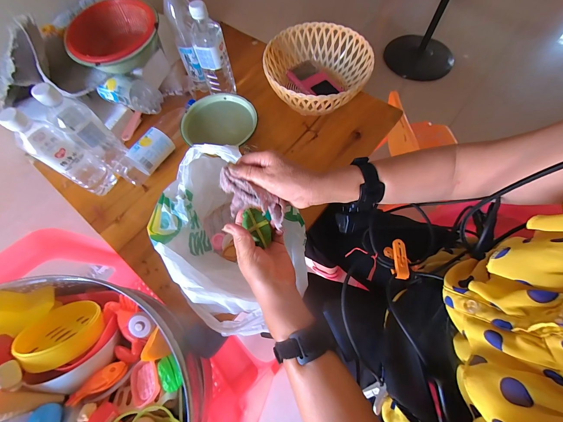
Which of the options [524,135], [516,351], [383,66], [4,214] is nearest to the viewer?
[516,351]

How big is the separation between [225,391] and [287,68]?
781 millimetres

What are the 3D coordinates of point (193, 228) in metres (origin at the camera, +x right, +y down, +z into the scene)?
(-0.153, 0.031, 0.427)

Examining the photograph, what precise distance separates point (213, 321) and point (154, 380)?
103mm

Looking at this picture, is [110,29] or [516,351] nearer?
[516,351]

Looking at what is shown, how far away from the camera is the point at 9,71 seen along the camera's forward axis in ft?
1.496

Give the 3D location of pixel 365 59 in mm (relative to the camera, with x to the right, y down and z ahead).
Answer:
(203, -364, 592)

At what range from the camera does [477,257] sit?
323 mm

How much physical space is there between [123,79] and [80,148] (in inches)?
6.74

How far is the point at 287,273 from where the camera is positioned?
35.3cm

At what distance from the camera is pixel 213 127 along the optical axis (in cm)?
65.6

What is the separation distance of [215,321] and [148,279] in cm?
18.2

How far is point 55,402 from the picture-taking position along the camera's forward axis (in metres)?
0.319

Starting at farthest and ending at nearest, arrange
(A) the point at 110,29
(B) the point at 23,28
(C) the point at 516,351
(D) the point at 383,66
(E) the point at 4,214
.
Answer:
1. (D) the point at 383,66
2. (E) the point at 4,214
3. (A) the point at 110,29
4. (B) the point at 23,28
5. (C) the point at 516,351

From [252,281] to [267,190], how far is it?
125 mm

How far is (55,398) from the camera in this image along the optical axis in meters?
0.323

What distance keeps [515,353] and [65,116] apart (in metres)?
0.724

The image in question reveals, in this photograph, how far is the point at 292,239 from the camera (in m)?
0.430

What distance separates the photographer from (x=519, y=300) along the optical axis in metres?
0.218

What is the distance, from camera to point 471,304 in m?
0.249

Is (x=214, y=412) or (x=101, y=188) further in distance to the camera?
(x=101, y=188)

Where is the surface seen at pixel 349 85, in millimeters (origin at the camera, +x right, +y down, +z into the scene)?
(176, -327, 644)
